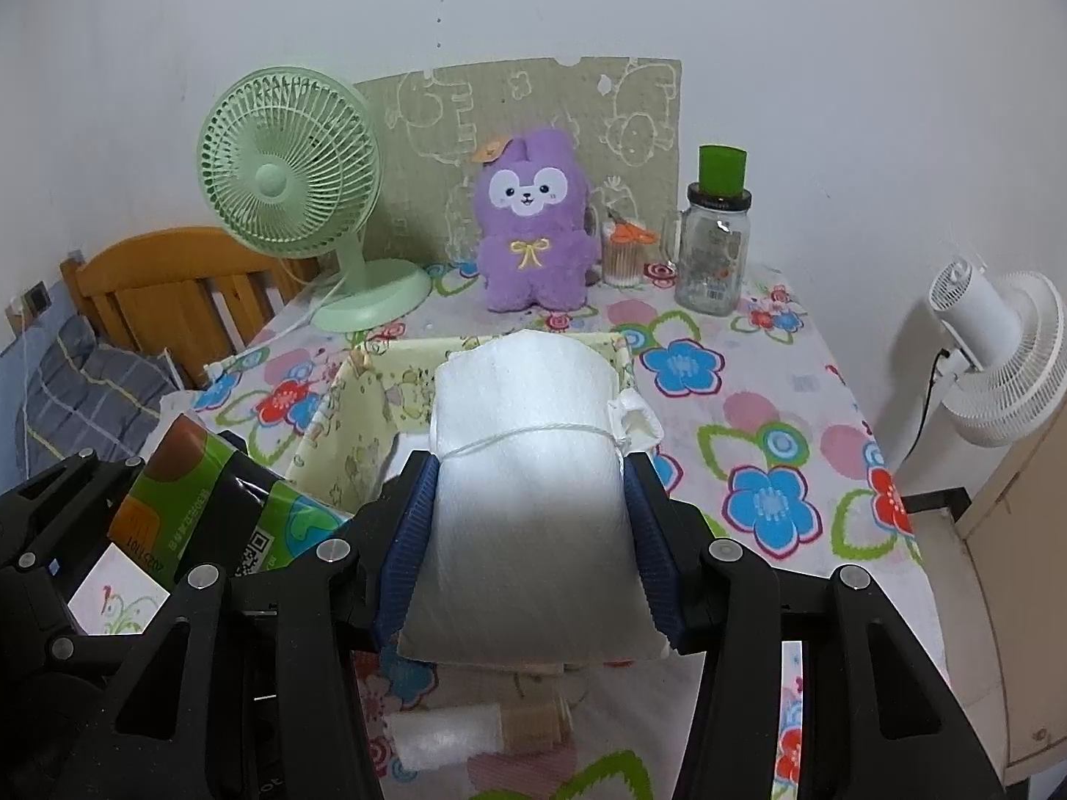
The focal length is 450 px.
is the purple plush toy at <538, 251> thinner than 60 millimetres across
No
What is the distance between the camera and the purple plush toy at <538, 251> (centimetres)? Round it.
That's 49 centimetres.
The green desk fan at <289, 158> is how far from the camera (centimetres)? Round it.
Estimated at 36 centimetres.
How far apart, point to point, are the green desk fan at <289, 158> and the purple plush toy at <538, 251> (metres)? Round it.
About 0.28 metres apart.
